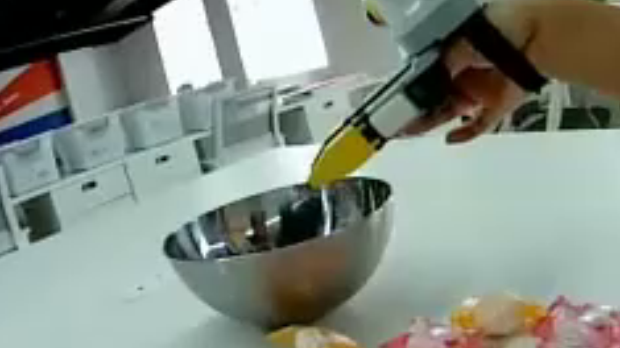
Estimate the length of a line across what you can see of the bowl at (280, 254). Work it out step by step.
Physical size ≈ 16.0 cm
Opposite edges: (178, 273), (387, 240)
Apparent size = √((387 − 178)² + (273 − 240)²) = 212 px
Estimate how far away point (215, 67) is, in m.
5.608
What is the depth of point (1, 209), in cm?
223.3
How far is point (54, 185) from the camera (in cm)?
238.4
